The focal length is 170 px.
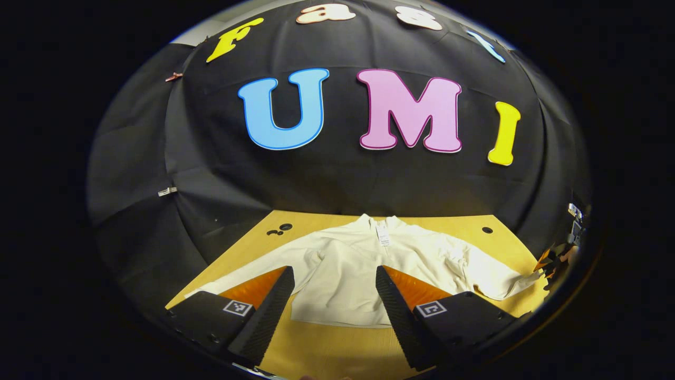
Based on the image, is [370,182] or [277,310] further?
[370,182]

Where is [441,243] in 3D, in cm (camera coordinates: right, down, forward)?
(32.7, 17.5, 44.0)

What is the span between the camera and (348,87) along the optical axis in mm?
415

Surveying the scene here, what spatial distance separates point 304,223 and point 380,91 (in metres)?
0.593

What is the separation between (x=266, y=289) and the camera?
9.7 cm

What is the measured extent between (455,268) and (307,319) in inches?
14.90

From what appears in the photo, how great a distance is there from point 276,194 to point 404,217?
536 millimetres

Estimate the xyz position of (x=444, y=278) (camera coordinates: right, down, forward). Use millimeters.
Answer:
(259, 234, 302)

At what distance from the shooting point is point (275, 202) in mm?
701

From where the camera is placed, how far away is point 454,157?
1.534 feet

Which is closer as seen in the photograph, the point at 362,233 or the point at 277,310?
the point at 277,310

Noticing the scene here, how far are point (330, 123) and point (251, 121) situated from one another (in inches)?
11.17

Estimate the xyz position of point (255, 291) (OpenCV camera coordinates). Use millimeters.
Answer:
(-59, 79, 91)

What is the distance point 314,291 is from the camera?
1.100 feet

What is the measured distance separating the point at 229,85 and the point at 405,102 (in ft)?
2.110

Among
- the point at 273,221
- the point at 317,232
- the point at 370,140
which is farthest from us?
the point at 273,221

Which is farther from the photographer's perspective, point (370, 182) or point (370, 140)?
point (370, 182)

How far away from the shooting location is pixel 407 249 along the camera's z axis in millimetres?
450

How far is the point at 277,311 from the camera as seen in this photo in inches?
3.44

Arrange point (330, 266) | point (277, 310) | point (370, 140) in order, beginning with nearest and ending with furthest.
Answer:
1. point (277, 310)
2. point (330, 266)
3. point (370, 140)

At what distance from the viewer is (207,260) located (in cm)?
59.1

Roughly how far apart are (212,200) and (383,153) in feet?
2.521

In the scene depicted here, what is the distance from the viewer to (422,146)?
1.561ft
